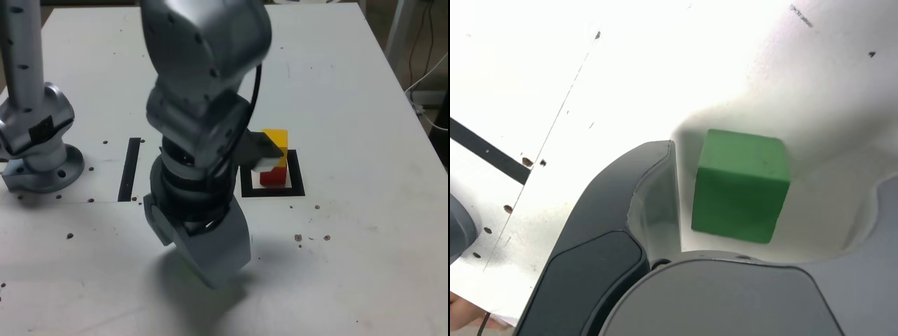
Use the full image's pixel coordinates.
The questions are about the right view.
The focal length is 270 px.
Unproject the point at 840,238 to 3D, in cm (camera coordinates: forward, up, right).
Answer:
(16.9, -4.4, 10.5)

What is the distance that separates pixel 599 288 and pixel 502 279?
32.1cm

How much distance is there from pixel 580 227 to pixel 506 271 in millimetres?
286

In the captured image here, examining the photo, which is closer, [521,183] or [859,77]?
[859,77]

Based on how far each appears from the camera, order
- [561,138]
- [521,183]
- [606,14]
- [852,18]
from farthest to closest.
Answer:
1. [521,183]
2. [561,138]
3. [606,14]
4. [852,18]

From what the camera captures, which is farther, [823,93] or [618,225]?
[823,93]

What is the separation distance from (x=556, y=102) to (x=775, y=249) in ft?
0.565

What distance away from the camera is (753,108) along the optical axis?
139 mm

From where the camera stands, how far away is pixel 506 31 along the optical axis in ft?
0.488

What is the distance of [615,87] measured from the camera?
0.497 ft

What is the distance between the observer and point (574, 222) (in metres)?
0.081

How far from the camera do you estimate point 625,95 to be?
0.152 meters

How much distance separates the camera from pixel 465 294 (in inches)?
14.15

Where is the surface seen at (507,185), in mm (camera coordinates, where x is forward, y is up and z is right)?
(219, -14, -133)

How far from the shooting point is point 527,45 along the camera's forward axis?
0.493 ft

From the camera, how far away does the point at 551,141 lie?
0.183 meters

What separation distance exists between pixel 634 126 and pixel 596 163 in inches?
1.65
